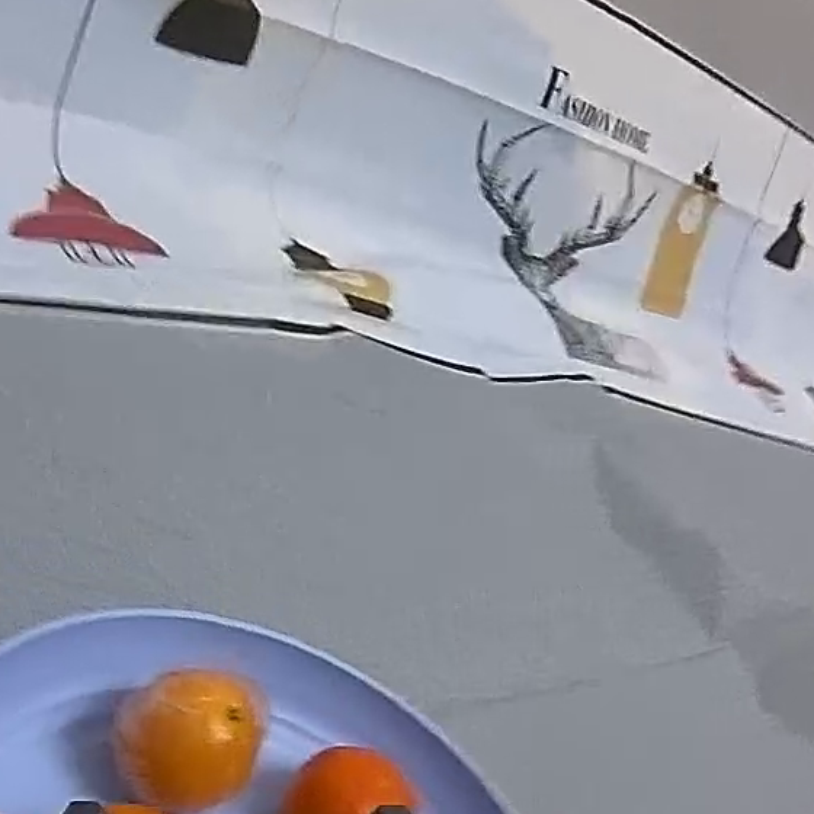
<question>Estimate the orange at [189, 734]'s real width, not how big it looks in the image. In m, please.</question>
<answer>0.039 metres</answer>
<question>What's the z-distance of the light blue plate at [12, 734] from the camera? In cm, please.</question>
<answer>27.9 centimetres</answer>
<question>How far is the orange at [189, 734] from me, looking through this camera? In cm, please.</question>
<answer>27.4 centimetres</answer>
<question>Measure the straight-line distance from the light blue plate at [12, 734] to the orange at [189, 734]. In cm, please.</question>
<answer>4.8 centimetres</answer>
